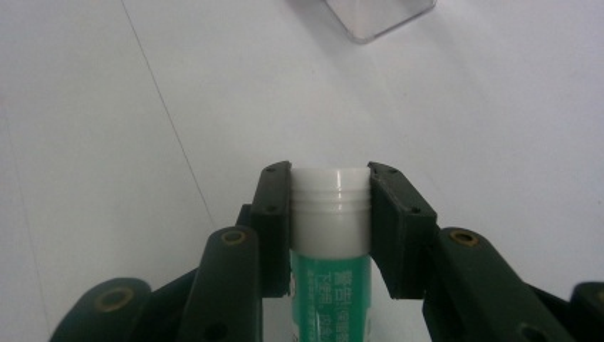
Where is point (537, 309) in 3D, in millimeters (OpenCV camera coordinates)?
(39, 23, 50)

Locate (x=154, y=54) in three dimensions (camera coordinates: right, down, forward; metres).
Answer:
(-0.092, -0.073, 0.193)

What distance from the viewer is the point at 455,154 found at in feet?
0.527

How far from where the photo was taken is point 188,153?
17.1 cm

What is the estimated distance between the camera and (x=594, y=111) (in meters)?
0.162

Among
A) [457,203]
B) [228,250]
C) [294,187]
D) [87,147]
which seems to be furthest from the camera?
[87,147]

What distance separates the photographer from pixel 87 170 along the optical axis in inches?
6.82

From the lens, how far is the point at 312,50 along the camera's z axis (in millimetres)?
186

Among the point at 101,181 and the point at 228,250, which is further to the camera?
the point at 101,181

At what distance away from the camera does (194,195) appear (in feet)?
0.538

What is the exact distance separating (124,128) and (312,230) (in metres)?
0.145

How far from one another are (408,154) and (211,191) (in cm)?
10.6

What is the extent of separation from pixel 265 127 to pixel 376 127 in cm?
6.1

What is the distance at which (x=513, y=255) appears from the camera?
0.471 feet

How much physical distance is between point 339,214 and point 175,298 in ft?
0.156

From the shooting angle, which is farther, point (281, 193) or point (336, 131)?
point (336, 131)

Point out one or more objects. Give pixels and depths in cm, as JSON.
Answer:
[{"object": "glue stick", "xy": [332, 235], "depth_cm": 9.0}]

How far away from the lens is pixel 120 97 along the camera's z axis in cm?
18.6
